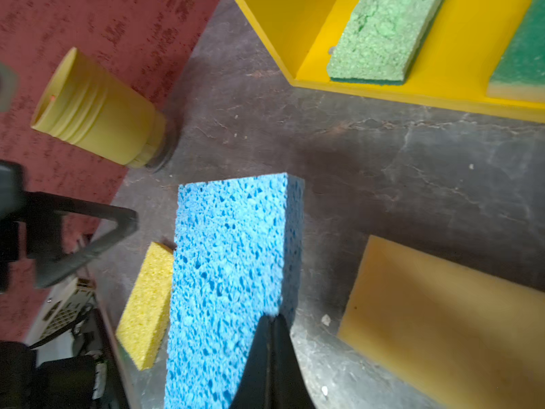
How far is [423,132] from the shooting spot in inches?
7.20

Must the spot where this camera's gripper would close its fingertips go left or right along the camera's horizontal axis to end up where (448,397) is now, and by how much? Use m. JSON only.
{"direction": "right", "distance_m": 0.094}

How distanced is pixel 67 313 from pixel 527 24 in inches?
24.34

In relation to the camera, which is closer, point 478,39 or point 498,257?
point 498,257

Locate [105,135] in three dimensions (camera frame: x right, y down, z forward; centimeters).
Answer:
(-23.3, -9.1, 31.2)

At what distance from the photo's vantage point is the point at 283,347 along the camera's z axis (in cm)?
7.5

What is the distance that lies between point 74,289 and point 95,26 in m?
0.433

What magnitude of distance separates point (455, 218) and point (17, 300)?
2.448ft

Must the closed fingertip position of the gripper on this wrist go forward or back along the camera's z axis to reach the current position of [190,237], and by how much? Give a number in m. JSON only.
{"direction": "forward", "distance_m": 0.034}

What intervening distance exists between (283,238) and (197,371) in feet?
0.259

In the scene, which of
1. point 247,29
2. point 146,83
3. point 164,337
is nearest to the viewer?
point 164,337

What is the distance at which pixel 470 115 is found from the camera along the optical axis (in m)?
0.169

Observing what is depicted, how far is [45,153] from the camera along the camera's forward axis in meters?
0.413

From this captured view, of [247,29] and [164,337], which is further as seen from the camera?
[247,29]

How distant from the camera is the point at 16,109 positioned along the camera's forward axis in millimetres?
368

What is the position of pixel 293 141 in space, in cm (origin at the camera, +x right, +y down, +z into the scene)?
(2.3, -6.6, 25.2)

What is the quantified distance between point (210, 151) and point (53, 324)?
1.247ft

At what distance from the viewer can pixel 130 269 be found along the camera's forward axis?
35.7 cm

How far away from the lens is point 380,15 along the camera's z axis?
197 mm

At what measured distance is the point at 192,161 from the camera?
1.142 feet

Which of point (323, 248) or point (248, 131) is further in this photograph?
point (248, 131)

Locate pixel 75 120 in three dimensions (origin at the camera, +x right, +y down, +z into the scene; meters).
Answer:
(-0.250, -0.100, 0.283)

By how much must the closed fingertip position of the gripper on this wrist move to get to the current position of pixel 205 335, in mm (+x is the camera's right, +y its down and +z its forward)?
(-30, 12, 18)

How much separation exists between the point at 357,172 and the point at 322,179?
3.2cm

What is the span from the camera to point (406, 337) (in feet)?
0.455

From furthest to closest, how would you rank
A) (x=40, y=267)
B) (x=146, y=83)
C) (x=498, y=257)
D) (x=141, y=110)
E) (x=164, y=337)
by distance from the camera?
1. (x=146, y=83)
2. (x=141, y=110)
3. (x=164, y=337)
4. (x=40, y=267)
5. (x=498, y=257)

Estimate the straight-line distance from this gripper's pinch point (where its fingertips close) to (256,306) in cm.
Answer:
0.9
